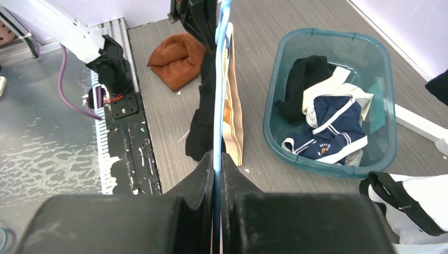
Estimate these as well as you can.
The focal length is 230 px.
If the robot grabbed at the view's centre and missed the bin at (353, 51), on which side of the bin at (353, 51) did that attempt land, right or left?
Left
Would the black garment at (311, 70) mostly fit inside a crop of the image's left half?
No
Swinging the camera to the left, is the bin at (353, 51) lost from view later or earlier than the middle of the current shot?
Earlier
